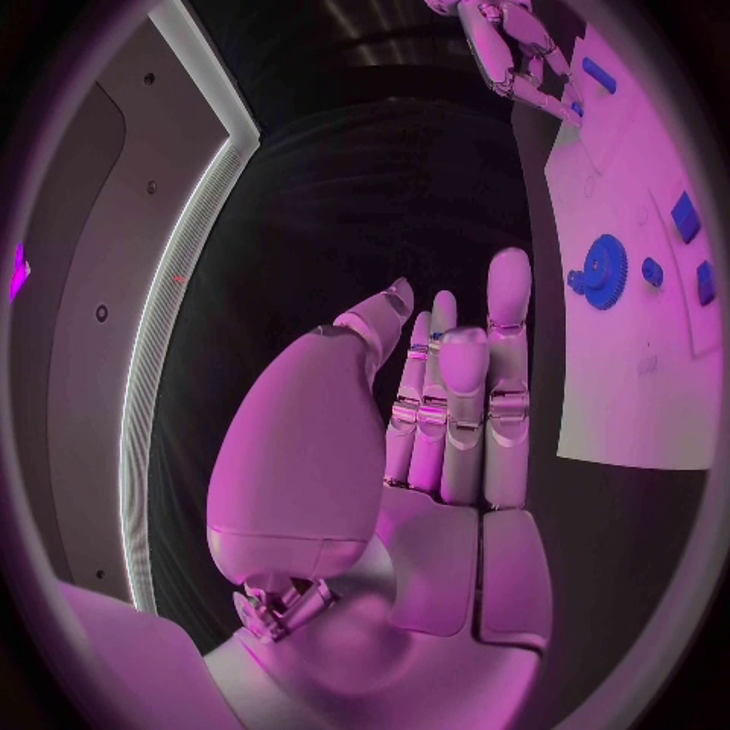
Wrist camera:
distance from camera to the point at 385,193: 26.4 inches
larger camera distance the point at 198,228 or the point at 496,225: the point at 198,228
the point at 247,174 camera depth: 39.9 inches
camera-nearest of the point at 476,271 and the point at 396,168: the point at 476,271
distance camera to the point at 437,181: 24.5 inches
d(the point at 476,271, the point at 385,193): 16.2 inches
spatial distance the point at 496,225 to the point at 198,228: 63.0 inches
